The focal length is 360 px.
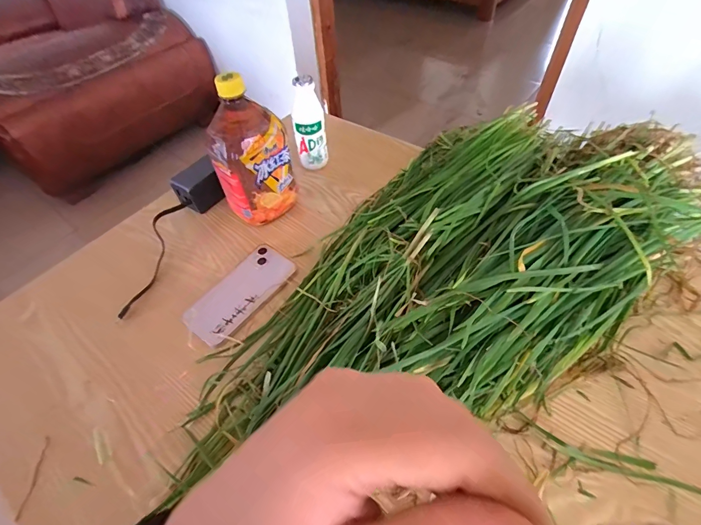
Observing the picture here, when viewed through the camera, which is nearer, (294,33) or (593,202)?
(593,202)

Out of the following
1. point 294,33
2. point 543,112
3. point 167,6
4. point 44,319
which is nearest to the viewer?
point 44,319

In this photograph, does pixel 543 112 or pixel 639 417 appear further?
pixel 543 112

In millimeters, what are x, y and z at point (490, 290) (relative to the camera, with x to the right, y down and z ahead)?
(138, 28, 352)

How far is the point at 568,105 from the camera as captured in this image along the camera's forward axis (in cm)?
92.7

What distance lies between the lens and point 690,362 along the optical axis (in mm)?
382

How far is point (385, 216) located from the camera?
0.453 metres

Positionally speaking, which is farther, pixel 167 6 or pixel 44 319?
pixel 167 6

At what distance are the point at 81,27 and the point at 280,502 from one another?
2486mm

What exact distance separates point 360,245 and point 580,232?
9.46 inches

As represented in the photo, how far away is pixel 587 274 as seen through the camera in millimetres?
362

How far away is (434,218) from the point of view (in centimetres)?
41.3

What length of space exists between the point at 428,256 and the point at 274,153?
0.243 meters

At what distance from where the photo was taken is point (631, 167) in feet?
1.390

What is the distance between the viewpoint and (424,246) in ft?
1.312

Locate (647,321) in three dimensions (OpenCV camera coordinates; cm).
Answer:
(34.0, 6.7, 41.0)

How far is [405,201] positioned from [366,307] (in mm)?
160

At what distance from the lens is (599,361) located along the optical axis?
1.256ft

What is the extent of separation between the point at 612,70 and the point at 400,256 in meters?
0.825

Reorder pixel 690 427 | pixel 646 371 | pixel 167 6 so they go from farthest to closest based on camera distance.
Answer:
pixel 167 6
pixel 646 371
pixel 690 427

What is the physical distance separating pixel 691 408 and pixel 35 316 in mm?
780

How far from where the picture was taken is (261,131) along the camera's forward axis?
0.444 metres

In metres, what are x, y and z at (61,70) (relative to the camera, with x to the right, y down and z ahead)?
(-1.344, -0.896, 1.667)
